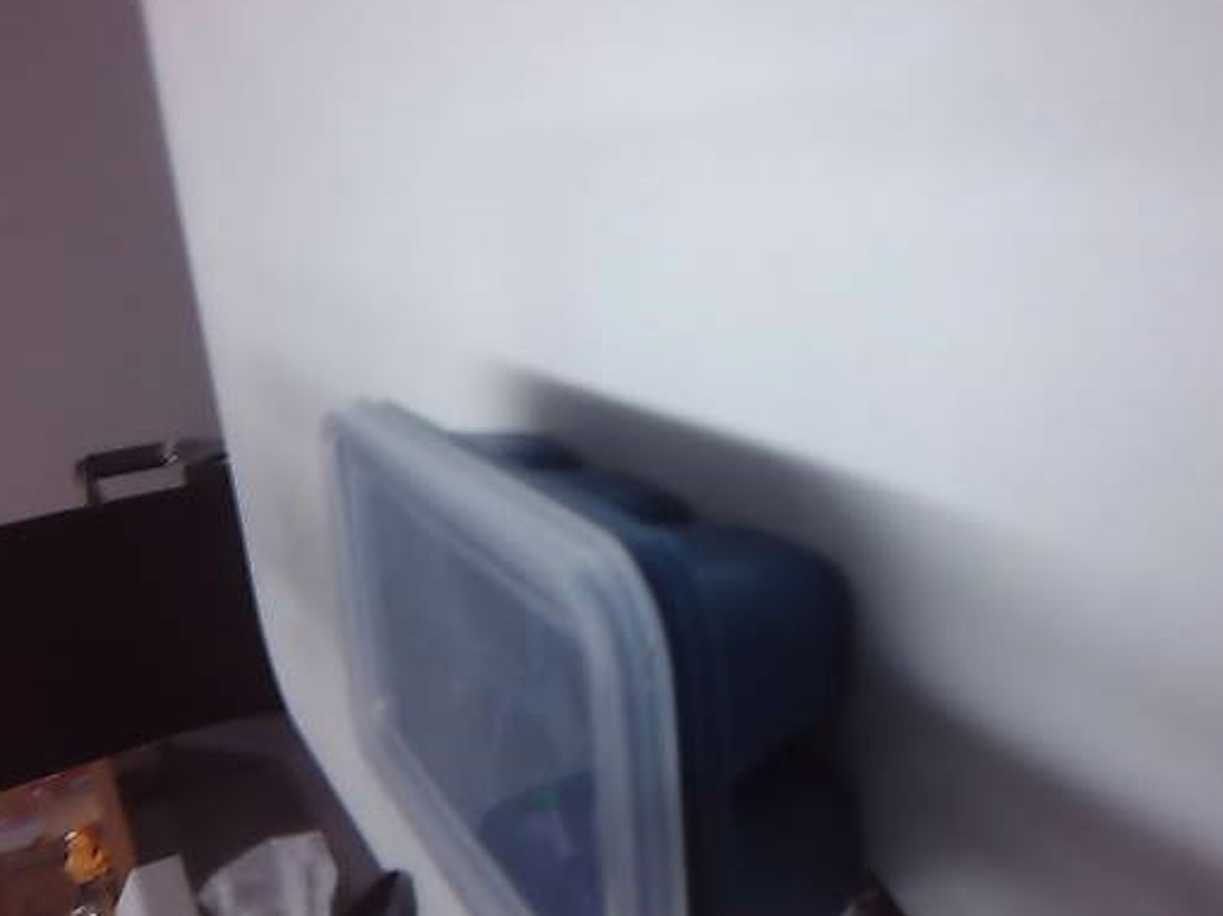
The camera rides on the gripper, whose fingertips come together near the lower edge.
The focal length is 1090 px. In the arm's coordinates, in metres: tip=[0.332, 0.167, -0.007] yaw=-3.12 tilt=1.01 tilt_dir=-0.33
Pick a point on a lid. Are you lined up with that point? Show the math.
Lid: pixel (490, 708)
Going straight down, the gripper lands at: (1006, 745)
Offset right in the image ≈ -0.057 m
Offset up in the image ≈ -0.011 m (as if seen from straight overhead; perspective puts the point's pixel above the landing spot)
Image right, in the arm's axes = (cos(yaw), sin(yaw)) = (cos(-3.12), sin(-3.12)) = (-1.000, -0.022)
Image up, in the arm's axes = (-sin(yaw), cos(yaw)) = (0.022, -1.000)
Move = offset right × image right + offset up × image up = -0.057 × (-1.000, -0.022) + (-0.011) × (0.022, -1.000) = (0.057, 0.012) m
Goal = tip + move = (0.332, 0.167) + (0.057, 0.012) = (0.389, 0.179) m
Distance to move = √(0.057² + 0.012²) = 0.058 m
Lined up (within 0.02 m)? 0.058 ≥ 0.02, so no
